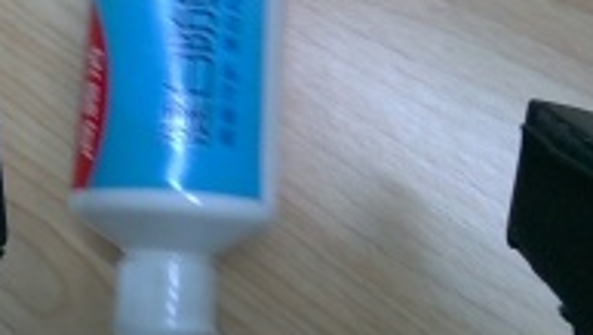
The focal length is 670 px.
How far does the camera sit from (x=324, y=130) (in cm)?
14.9

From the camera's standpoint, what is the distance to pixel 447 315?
147 millimetres

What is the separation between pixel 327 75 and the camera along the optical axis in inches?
5.89

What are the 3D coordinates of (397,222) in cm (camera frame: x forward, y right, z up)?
(14.8, 2.1, -1.1)

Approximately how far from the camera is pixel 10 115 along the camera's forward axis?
145mm

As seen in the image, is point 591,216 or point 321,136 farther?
point 321,136

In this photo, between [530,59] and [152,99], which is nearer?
[152,99]

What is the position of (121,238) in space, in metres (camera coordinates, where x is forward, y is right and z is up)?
(0.115, -0.031, -0.012)

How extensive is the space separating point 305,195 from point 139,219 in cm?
4.7

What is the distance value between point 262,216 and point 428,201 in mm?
46

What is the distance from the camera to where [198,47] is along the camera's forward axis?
0.111 metres

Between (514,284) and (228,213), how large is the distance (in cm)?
6.9

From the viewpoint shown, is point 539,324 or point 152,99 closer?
point 152,99

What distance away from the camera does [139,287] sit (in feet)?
0.377

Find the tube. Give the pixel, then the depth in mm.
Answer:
[185, 23], 112 mm

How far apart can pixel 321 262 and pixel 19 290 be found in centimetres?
6.6

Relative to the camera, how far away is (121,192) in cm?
10.7

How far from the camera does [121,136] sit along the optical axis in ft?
0.356
